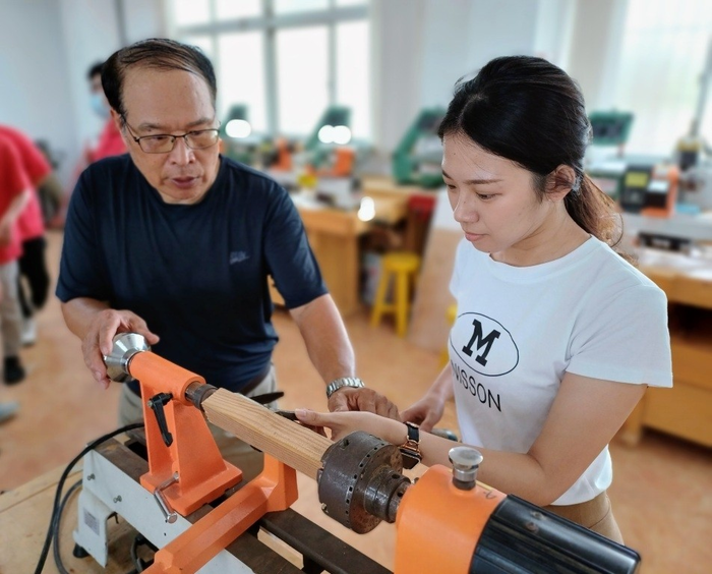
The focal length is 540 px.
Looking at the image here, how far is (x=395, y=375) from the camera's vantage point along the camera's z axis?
331cm

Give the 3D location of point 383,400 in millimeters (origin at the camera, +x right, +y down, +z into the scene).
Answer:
(58, 234, 1117)

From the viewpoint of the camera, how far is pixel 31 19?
20.3ft

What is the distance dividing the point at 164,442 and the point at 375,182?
347 centimetres

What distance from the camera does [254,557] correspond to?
31.5 inches

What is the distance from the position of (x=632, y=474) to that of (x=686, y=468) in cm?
28

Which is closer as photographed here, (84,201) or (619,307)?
(619,307)

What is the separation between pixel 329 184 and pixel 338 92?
1.53 metres

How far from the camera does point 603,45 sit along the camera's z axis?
3.51 metres

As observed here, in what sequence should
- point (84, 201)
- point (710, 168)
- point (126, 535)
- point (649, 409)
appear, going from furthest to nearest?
1. point (710, 168)
2. point (649, 409)
3. point (84, 201)
4. point (126, 535)

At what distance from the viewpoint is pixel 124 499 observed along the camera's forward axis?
0.97 metres

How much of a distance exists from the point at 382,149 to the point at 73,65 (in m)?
4.47

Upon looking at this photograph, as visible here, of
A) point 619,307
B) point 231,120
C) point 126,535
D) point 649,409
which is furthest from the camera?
point 231,120

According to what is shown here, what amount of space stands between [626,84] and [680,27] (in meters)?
0.41

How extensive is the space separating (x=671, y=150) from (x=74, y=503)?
364 centimetres

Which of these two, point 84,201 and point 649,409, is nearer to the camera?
point 84,201

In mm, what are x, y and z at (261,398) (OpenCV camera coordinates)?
(-185, 219, 1064)

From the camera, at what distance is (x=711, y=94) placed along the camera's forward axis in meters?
3.23

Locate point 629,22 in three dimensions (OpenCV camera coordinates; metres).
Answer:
(1.73, -1.67, 3.43)

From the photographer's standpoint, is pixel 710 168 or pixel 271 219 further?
pixel 710 168

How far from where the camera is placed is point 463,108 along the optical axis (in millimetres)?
929

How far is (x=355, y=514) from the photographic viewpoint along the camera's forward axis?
0.65m

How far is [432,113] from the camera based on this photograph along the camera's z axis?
12.5ft
